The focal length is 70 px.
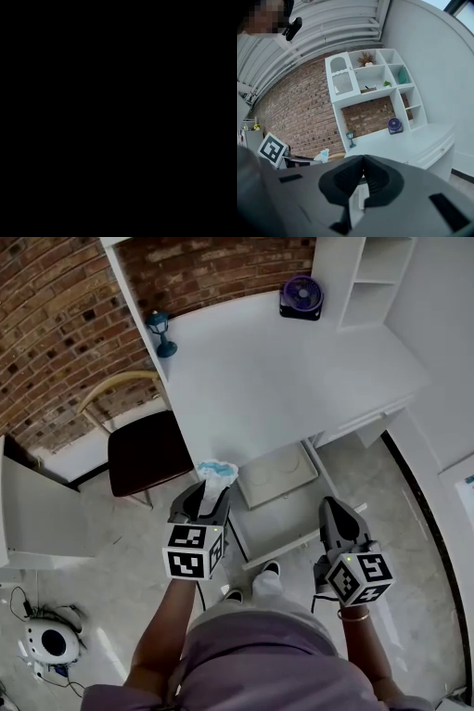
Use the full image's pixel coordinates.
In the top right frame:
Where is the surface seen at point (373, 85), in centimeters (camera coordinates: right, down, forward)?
(23.8, -46.7, 88.9)

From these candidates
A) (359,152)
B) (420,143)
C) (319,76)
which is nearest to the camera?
(420,143)

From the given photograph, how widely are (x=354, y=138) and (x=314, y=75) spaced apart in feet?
4.094

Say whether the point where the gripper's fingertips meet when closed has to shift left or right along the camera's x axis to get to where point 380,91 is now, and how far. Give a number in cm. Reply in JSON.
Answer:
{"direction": "right", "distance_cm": 25.0}

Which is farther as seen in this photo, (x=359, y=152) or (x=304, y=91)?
(x=304, y=91)

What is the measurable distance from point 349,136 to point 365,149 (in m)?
0.247

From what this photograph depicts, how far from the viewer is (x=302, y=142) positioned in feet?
3.239

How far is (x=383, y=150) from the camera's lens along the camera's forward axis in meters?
0.463

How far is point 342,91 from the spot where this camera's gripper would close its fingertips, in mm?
665

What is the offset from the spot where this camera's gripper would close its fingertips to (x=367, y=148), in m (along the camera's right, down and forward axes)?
(0.103, 0.223, 0.503)

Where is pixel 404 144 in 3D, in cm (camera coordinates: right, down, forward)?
(35.7, 19.5, 41.9)

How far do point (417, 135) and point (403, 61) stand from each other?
96.0 centimetres

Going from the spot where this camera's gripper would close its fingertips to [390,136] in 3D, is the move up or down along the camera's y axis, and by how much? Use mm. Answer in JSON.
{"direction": "down", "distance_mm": 151}

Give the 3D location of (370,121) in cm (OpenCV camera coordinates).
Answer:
(20.7, 4.2, 94.6)

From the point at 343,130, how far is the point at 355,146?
230 millimetres

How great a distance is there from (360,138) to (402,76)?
3.165 ft

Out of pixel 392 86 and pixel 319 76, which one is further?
pixel 319 76

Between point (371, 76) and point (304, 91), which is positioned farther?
point (304, 91)

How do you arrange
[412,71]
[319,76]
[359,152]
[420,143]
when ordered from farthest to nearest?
[319,76] > [412,71] > [359,152] > [420,143]

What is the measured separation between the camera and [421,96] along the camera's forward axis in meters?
0.625

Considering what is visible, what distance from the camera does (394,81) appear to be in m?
0.656

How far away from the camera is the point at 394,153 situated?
0.374m

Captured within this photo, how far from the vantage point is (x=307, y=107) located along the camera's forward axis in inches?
40.07

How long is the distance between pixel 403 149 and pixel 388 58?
4.208ft

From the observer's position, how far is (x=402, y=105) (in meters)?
0.643

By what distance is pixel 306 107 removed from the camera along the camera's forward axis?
101.8cm

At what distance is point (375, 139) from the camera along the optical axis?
0.809m
